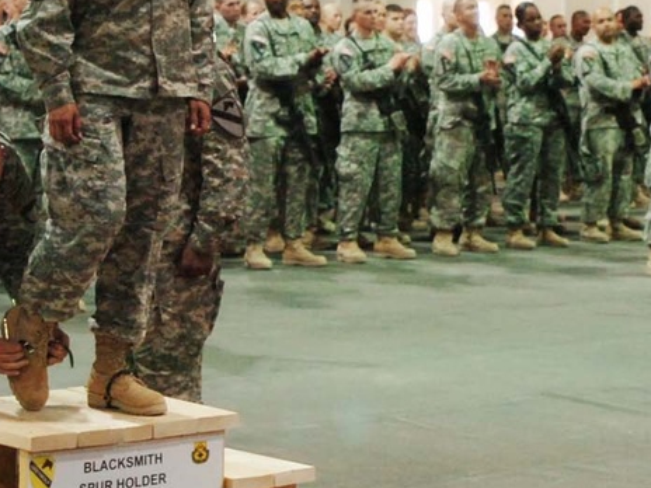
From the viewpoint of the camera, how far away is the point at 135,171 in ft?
17.4

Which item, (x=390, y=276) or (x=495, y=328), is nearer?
(x=495, y=328)

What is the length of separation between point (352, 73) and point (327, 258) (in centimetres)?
146

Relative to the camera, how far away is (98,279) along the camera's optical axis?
5.38m

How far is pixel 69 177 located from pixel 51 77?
0.91 feet

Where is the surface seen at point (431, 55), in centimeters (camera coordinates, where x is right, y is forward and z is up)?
(82, 1456, 147)

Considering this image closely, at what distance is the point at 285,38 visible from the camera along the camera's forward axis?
43.8 feet

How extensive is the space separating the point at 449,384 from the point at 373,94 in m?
5.27

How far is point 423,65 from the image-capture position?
1464 centimetres

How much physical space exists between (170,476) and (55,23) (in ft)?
4.18

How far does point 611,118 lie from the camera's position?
1513 cm

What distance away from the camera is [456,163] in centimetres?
1396

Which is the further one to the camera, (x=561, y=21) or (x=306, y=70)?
(x=561, y=21)

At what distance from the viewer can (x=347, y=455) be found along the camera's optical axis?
23.2ft

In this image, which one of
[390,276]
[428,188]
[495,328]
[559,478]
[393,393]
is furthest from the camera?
[428,188]

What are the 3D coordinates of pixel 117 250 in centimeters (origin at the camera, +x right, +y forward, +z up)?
(-60, 537, -2)

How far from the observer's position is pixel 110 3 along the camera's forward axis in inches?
206

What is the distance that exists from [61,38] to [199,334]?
1.25 m

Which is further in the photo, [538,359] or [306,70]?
[306,70]

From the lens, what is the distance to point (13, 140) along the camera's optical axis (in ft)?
37.9

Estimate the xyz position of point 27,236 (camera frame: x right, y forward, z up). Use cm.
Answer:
(-82, 519, 2)

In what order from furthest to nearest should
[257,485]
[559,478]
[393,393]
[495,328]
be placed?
[495,328]
[393,393]
[559,478]
[257,485]

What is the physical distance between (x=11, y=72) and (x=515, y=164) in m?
4.85
